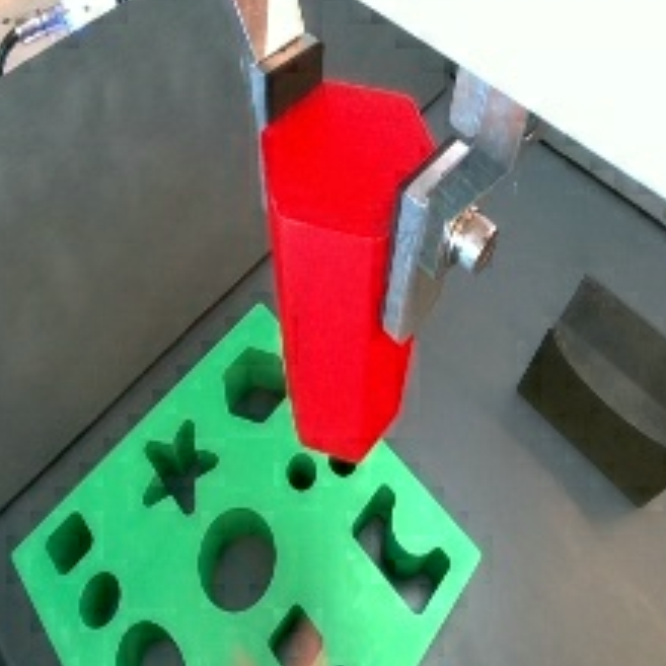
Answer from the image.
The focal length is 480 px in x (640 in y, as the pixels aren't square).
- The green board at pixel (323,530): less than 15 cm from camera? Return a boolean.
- False
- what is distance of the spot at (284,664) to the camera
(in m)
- Around 0.325 m.
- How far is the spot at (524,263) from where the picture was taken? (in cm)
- Around 50.2 cm.
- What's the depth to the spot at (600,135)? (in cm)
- Around 7.3 cm.
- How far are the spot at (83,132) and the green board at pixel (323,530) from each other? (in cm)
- Around 30.3 cm.
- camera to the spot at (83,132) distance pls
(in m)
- Around 0.378 m.
